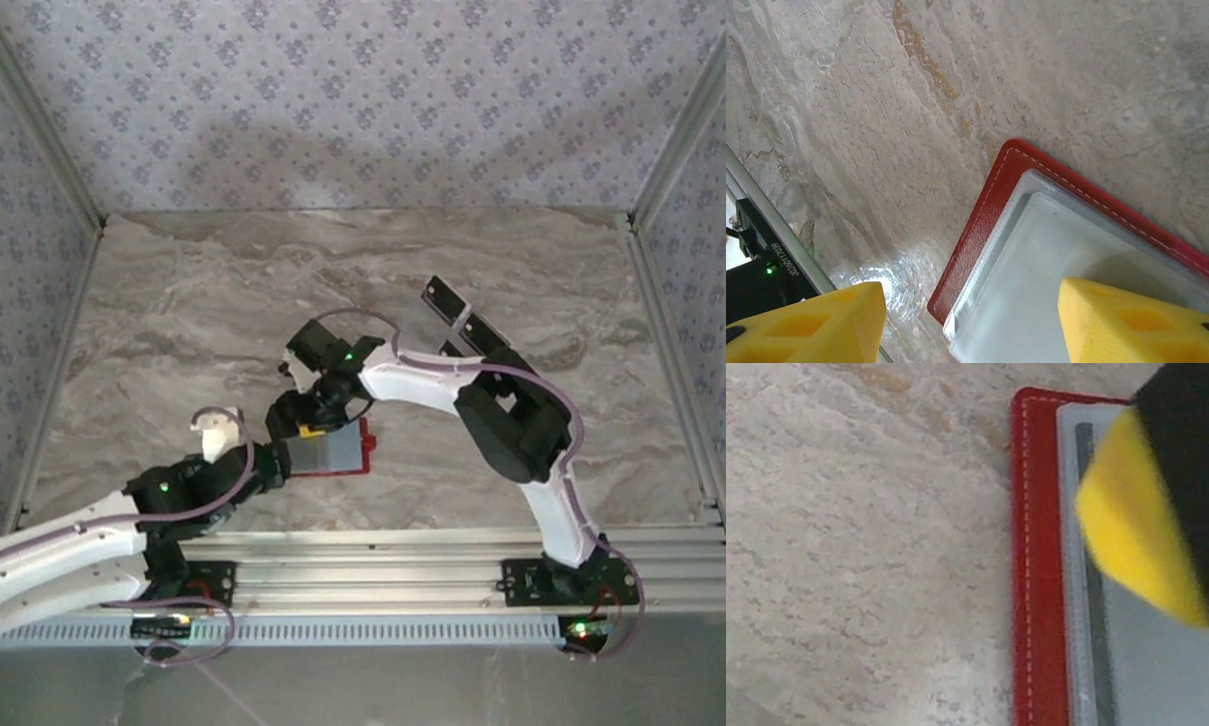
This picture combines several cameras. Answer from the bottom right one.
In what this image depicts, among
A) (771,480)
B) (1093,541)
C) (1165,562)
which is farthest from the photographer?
(771,480)

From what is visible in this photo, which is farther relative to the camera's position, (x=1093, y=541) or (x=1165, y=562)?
(x=1093, y=541)

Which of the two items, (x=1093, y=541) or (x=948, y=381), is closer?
(x=1093, y=541)

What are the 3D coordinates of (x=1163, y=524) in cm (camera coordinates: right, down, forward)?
(3.0, -0.3, 10.4)

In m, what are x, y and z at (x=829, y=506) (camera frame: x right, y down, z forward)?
(-0.036, -0.010, 0.176)

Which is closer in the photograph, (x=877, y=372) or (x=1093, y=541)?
(x=1093, y=541)

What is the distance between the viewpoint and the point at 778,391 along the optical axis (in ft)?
0.586

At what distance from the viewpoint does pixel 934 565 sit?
18.0 centimetres

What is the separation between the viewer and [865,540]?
17.7cm

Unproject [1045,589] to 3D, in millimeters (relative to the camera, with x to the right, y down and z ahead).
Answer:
(21, 12, 184)

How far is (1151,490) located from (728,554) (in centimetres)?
11.0

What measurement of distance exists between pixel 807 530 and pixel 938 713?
0.057 m

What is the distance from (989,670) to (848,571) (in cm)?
4.4

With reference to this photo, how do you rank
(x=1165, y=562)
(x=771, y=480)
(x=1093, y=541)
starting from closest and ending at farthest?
(x=1165, y=562), (x=1093, y=541), (x=771, y=480)

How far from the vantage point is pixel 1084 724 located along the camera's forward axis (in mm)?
176

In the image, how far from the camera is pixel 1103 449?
109 millimetres

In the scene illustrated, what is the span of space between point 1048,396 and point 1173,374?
3.95 inches

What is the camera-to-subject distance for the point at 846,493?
0.178 m

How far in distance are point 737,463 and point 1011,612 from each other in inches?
3.24

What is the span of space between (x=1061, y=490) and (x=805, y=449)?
0.071m

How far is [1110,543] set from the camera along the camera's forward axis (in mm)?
121

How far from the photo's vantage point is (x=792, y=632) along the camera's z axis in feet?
0.553

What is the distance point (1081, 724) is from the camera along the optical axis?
0.176 m
